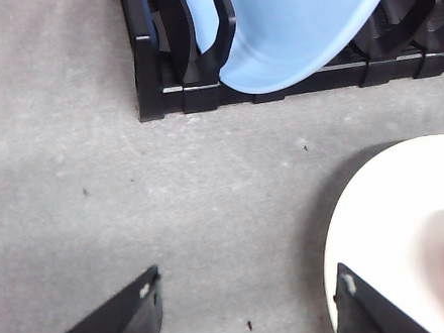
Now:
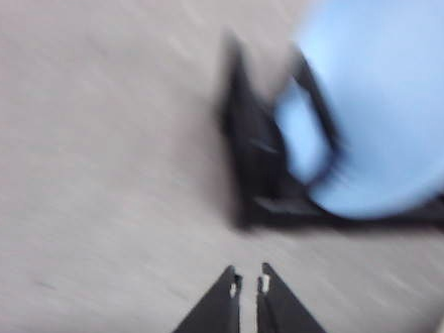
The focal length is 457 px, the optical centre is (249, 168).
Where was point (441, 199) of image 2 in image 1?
[352, 46]
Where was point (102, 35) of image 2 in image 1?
out of view
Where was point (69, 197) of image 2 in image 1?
out of view
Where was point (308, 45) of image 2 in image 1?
out of view
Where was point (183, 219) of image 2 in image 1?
[81, 113]
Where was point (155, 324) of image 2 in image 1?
[67, 227]
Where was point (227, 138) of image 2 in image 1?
[121, 7]
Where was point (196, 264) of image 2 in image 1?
[101, 160]
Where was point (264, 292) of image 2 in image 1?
on the gripper
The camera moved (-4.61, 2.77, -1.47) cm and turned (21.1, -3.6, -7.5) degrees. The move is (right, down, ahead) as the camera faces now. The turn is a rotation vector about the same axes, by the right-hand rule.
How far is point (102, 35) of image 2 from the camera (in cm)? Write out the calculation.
Match in image 1: out of view, so can't triangulate
Depth ≈ 46.0 cm
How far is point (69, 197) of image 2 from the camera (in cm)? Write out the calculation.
Match in image 1: out of view, so can't triangulate
Depth ≈ 30.8 cm
